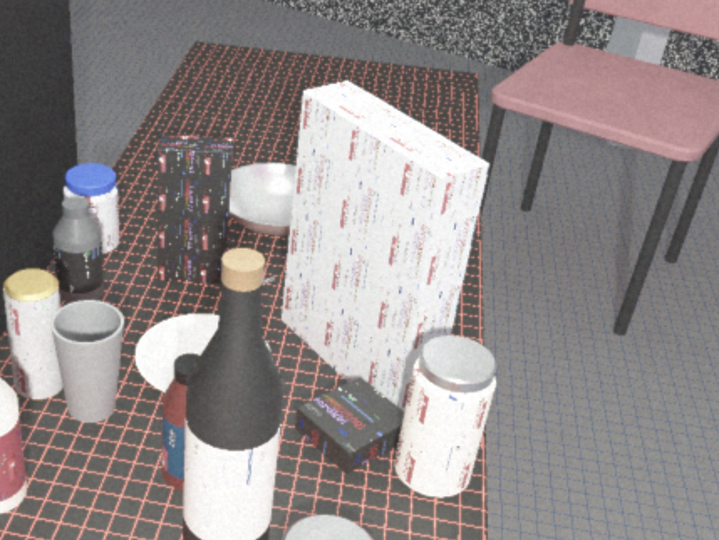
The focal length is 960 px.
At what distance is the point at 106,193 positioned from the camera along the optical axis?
1143mm

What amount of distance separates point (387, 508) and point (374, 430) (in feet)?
0.262

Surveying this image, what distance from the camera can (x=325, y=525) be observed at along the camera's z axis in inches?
32.59

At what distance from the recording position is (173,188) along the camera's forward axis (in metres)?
1.088

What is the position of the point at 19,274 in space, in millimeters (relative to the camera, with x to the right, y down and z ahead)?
(-333, 4, 906)

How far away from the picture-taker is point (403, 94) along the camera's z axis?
5.592 feet

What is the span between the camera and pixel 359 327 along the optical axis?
3.274 feet

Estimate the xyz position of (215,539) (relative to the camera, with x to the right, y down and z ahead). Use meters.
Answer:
(-0.118, 0.223, 0.782)

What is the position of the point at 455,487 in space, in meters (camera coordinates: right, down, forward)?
(0.088, 0.202, 0.914)

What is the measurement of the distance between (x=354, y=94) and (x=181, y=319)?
317 mm

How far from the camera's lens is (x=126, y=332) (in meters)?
1.064

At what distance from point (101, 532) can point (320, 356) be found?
1.107ft

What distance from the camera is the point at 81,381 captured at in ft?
2.952

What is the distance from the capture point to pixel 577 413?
199.7 cm

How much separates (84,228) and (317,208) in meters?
0.271

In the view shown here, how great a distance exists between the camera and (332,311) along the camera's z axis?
1029 millimetres
